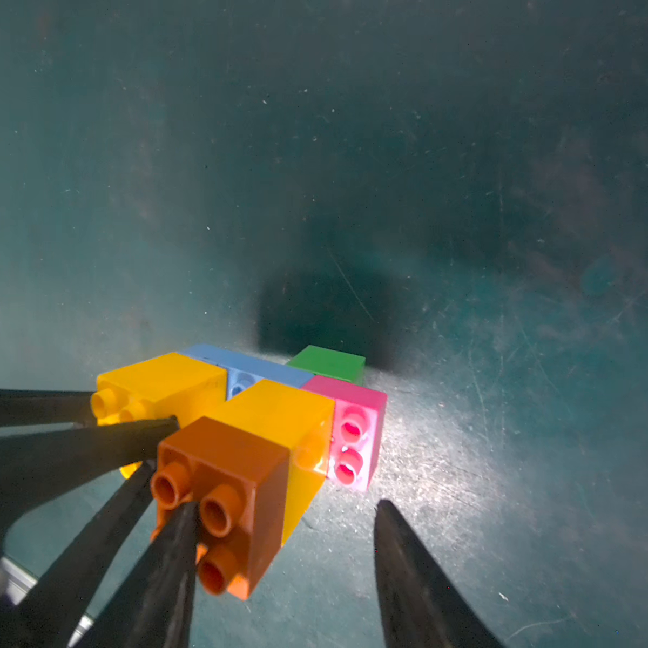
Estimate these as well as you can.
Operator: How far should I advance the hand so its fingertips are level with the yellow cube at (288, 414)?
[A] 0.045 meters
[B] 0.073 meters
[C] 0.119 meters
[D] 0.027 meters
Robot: D
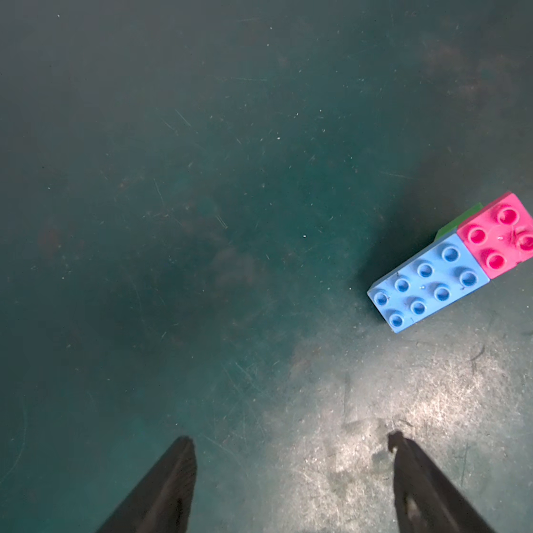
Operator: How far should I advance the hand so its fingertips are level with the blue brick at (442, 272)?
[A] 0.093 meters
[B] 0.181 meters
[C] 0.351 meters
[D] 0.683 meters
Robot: A
